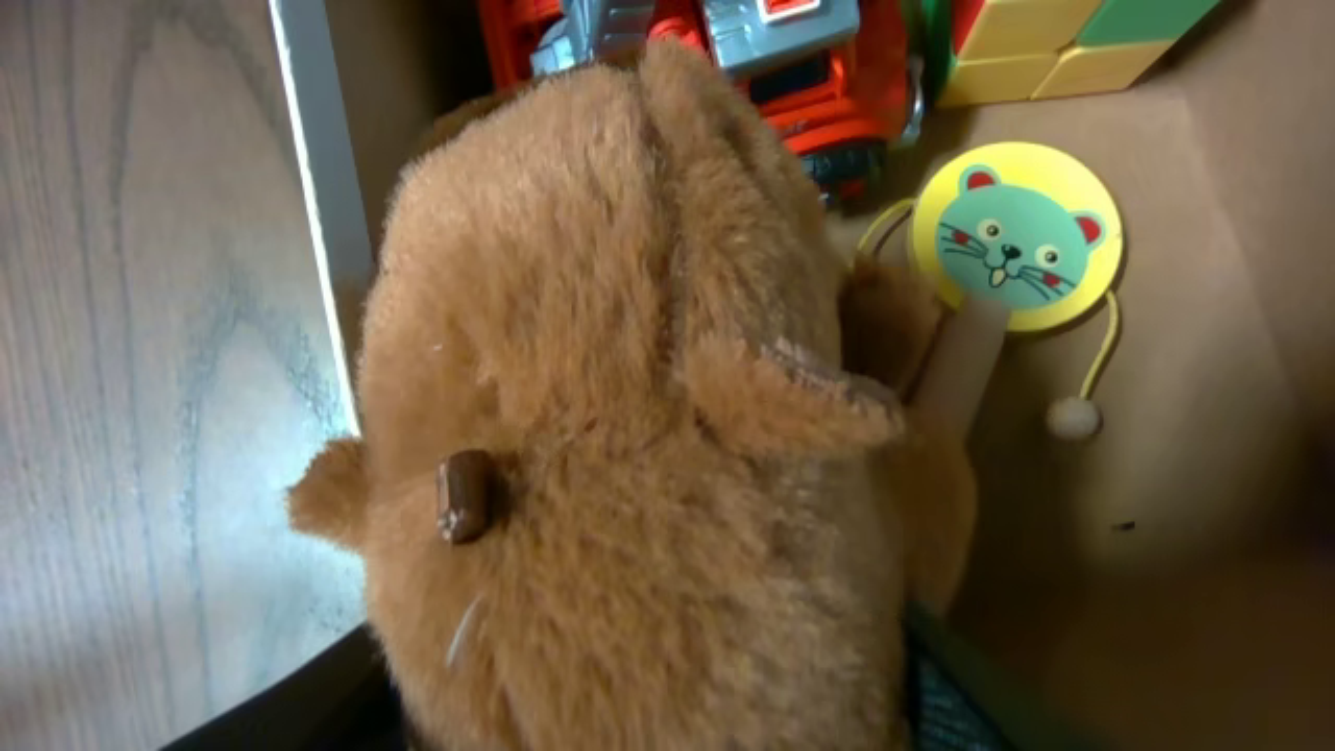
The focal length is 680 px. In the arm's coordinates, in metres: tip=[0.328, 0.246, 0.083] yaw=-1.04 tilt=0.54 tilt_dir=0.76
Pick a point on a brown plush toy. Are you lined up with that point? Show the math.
Brown plush toy: pixel (651, 507)
Going straight down, the gripper lands at: (659, 620)
Error right in the picture ≈ 0.003 m
Error up in the picture ≈ 0.018 m
Picture right, in the arm's axes = (cos(yaw), sin(yaw)) = (cos(-1.04), sin(-1.04)) = (0.506, -0.862)
Picture up, in the arm's axes = (-sin(yaw), cos(yaw)) = (0.862, 0.506)
Move = error right × picture right + error up × picture up = 0.003 × (0.506, -0.862) + 0.018 × (0.862, 0.506) = (0.017, 0.007) m
New position = tip + move = (0.328, 0.246) + (0.017, 0.007) = (0.345, 0.253) m
Length of the move = √(0.017² + 0.007²) = 0.018 m
Lined up (within 0.02 m)? 0.018 < 0.02, so yes
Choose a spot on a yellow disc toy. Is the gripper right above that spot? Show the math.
Yellow disc toy: pixel (1016, 222)
Going straight down, the gripper lands at: (659, 620)
Error right in the picture ≈ 0.079 m
Error up in the picture ≈ 0.080 m
Picture right, in the arm's axes = (cos(yaw), sin(yaw)) = (cos(-1.04), sin(-1.04)) = (0.506, -0.862)
Picture up, in the arm's axes = (-sin(yaw), cos(yaw)) = (0.862, 0.506)
Move = error right × picture right + error up × picture up = 0.079 × (0.506, -0.862) + 0.080 × (0.862, 0.506) = (0.109, -0.028) m
New position = tip + move = (0.328, 0.246) + (0.109, -0.028) = (0.437, 0.218) m
Length of the move = √(0.109² + (-0.028)²) = 0.113 m
Lined up (within 0.02 m)? 0.113 ≥ 0.02, so no
